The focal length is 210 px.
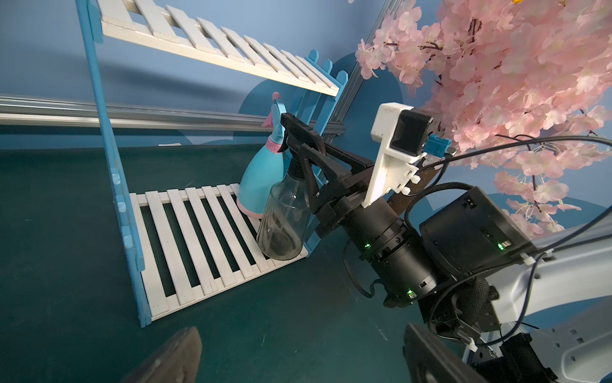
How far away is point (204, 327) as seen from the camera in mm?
289

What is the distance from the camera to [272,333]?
0.32 metres

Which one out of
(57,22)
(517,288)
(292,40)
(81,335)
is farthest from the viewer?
(292,40)

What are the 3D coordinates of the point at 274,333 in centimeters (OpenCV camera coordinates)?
(-4.1, 17.7, 32.1)

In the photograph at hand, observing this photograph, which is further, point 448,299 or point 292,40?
point 292,40

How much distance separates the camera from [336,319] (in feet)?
1.23

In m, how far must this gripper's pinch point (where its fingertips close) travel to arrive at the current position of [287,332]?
0.27

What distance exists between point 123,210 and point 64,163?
30.7 cm

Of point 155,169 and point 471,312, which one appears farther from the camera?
point 155,169

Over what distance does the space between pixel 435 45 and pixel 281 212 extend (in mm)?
436

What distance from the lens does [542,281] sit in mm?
202

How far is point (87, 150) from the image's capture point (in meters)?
0.39

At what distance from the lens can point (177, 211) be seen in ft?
1.22

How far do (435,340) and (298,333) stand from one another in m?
0.30

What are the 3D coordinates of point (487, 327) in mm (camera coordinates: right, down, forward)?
(188, 114, 217)

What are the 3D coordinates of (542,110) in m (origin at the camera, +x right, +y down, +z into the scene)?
(0.375, -0.140, 0.334)

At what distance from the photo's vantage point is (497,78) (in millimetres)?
346

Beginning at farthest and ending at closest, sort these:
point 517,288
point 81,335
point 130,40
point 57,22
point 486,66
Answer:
point 486,66 > point 57,22 > point 81,335 > point 517,288 > point 130,40

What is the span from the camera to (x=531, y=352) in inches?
13.31

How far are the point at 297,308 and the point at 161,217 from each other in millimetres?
268

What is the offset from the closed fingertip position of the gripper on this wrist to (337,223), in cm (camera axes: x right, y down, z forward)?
(3.9, -3.2, 14.1)

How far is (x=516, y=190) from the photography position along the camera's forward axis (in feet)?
1.18

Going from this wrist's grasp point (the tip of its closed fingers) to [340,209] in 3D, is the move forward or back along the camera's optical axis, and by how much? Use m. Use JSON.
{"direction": "forward", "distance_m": 0.128}

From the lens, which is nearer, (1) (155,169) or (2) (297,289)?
(2) (297,289)

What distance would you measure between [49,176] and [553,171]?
2.549 feet

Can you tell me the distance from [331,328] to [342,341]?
0.082ft

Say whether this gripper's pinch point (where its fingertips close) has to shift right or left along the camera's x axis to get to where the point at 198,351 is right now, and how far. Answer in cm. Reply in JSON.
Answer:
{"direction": "left", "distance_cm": 4.3}
